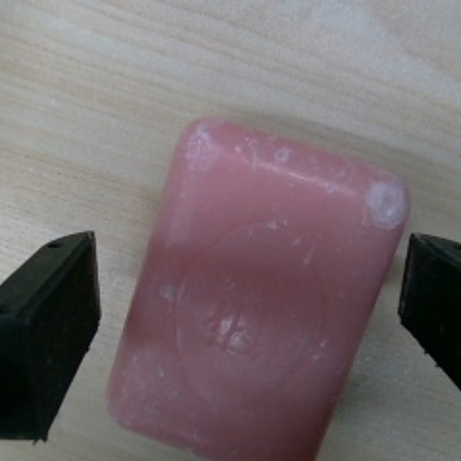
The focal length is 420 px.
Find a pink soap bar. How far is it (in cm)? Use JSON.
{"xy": [277, 235], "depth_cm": 8.9}
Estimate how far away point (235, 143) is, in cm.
8.9
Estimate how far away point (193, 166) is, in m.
0.09
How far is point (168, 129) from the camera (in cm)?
11.9
